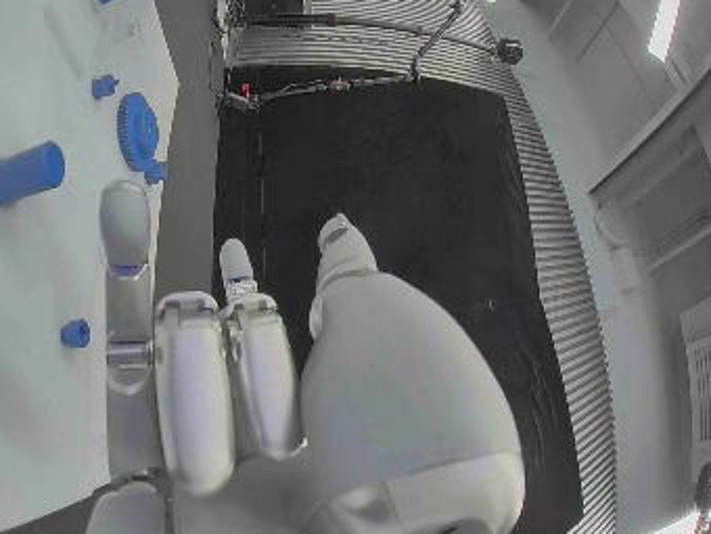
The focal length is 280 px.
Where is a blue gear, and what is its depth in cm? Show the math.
Pixel: (139, 124)
Edge pixels: (138, 93), (138, 170)
Apparent span = 170 - 93 = 77 px
Real span: about 5.7 cm
Distance from the camera = focal length * real span / apparent span = 280 * 5.7 / 77 = 20.7 cm
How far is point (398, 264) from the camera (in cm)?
92.8
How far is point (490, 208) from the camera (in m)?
1.021
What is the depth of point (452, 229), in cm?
97.8
